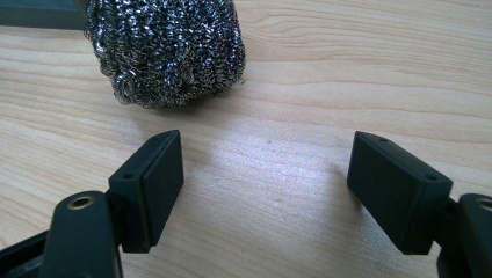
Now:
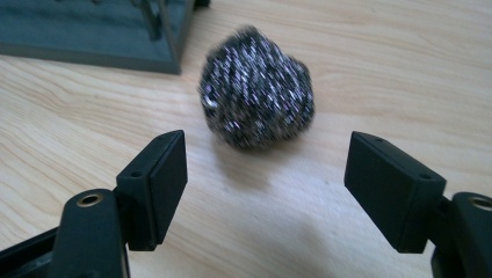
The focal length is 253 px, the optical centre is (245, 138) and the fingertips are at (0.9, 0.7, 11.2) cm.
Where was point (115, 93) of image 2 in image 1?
[3, 60]
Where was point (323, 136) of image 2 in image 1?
[263, 87]
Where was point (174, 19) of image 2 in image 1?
out of view
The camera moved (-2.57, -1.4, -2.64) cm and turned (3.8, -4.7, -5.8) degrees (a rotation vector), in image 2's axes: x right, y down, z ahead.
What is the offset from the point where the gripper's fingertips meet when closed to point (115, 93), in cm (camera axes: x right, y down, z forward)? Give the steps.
In image 1: (3, 60)
Lens distortion: small
Corrected for the turn = (3, 60) rotated by (-3.8, 4.7, 5.8) degrees = (51, 62)
Shift in x = 51 - 115 = -64 px
Pixels from centre = 51 - 245 = -194 px
Depth = (focal length × move right - pixels from centre × move ahead) / shift = (253 × (-2.57) - (-194) × (-2.64)) / (-64) = (-650.21 - 512.16) / (-64) = -1162.37 / (-64) = 18.2 cm
Right of the camera = (x - centre x) × depth / focal length = (115 - 245) × 18.2 / 253 = -9.4 cm
Down from the camera = (y - centre y) × depth / focal length = (93 - 138) × 18.2 / 253 = -3.2 cm
Offset = (right, down, depth) - fingertips = (-9.4, -3.2, 18.2) - (0.9, 0.7, 11.2) = (-10.3, -3.9, 7.0) cm
Between the fingers? no
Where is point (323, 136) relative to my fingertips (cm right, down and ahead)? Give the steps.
In image 1: (263, 87)
Lens distortion: small
Corrected for the turn = (263, 87) rotated by (-3.8, 4.7, 5.8) degrees = (288, 107)
Shift in x = 288 - 323 = -35 px
Pixels from centre = 288 - 245 = 43 px
Depth = (focal length × move right - pixels from centre × move ahead) / shift = (253 × (-2.57) - 43 × (-2.64)) / (-35) = (-650.21 - (-113.52)) / (-35) = -536.69 / (-35) = 15.3 cm
Right of the camera = (x - centre x) × depth / focal length = (323 - 245) × 15.3 / 253 = 4.7 cm
Down from the camera = (y - centre y) × depth / focal length = (136 - 138) × 15.3 / 253 = -0.1 cm
Offset = (right, down, depth) - fingertips = (4.7, -0.1, 15.3) - (0.9, 0.7, 11.2) = (3.8, -0.8, 4.1) cm
Between the fingers? no
